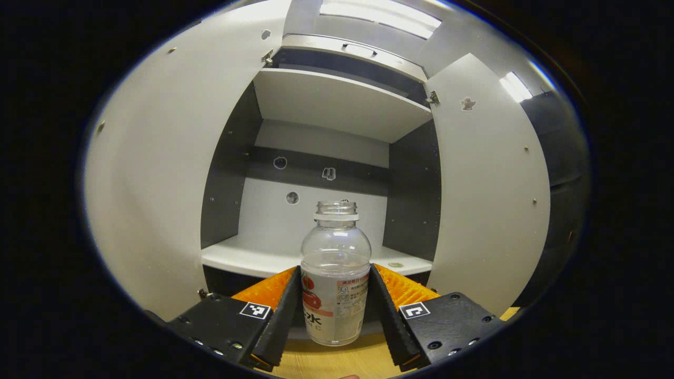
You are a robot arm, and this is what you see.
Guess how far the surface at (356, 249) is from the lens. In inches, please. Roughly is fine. 5
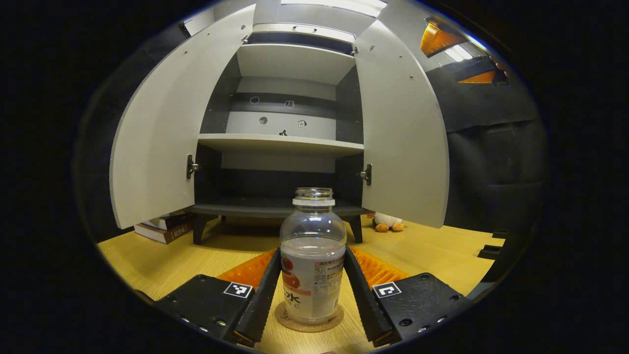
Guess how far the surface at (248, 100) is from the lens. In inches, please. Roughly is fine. 22
